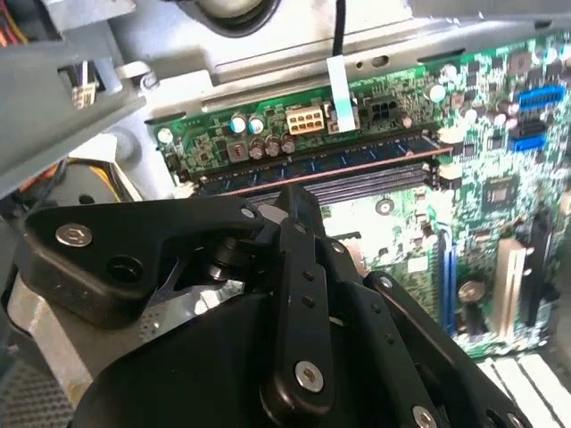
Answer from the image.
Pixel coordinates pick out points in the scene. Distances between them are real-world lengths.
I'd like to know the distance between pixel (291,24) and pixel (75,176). 16 cm
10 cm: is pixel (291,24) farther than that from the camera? yes
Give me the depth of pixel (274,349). 7 cm
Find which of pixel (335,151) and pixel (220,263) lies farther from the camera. pixel (335,151)
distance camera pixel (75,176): 22 cm
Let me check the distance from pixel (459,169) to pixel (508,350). 19 cm
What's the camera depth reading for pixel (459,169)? 19 cm
